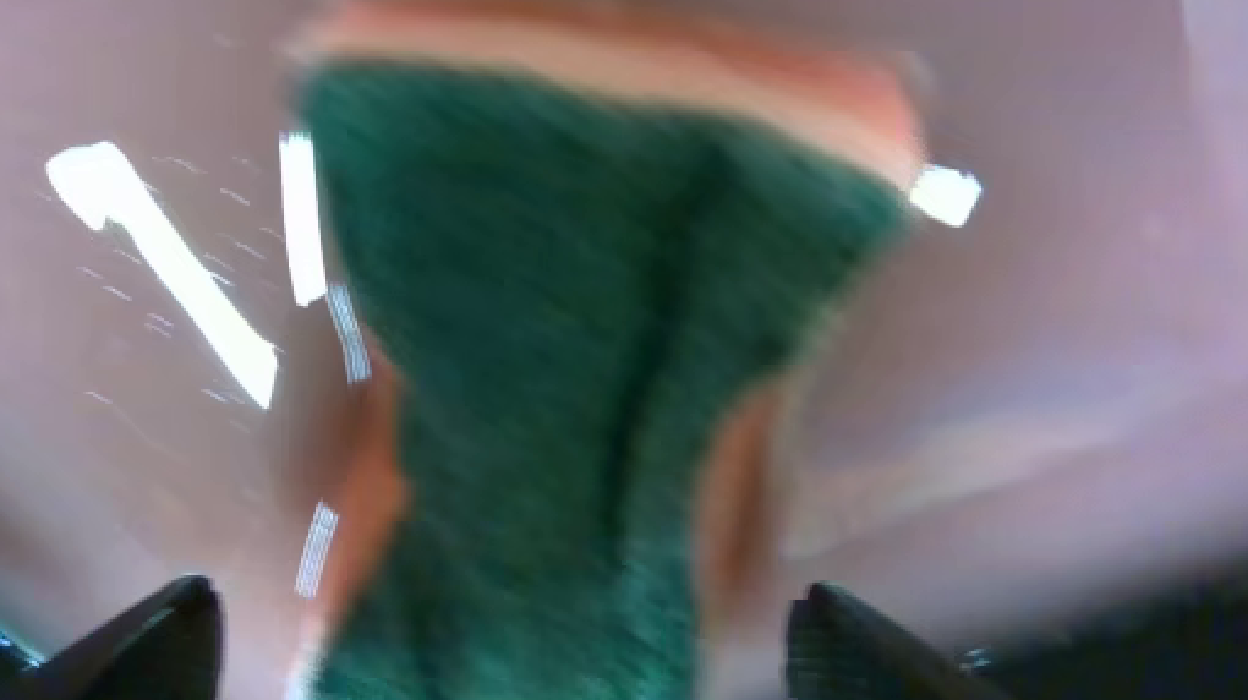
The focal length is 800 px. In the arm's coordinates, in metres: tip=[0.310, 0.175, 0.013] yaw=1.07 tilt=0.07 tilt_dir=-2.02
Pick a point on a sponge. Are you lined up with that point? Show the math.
Sponge: at (615, 175)
Spot straight below the gripper: (499, 619)
Gap right in the picture ≈ 0.009 m
Gap up in the picture ≈ 0.056 m
Picture right, in the arm's axes = (cos(yaw), sin(yaw)) = (cos(1.07), sin(1.07)) = (0.480, 0.877)
Picture up, in the arm's axes = (-sin(yaw), cos(yaw)) = (-0.877, 0.480)
Move = gap right × picture right + gap up × picture up = 0.009 × (0.480, 0.877) + 0.056 × (-0.877, 0.480) = (-0.045, 0.035) m
Goal = tip + move = (0.310, 0.175) + (-0.045, 0.035) = (0.265, 0.210) m
Length of the move = √((-0.045)² + 0.035²) = 0.057 m
Lined up (within 0.02 m)? 0.057 ≥ 0.02, so no
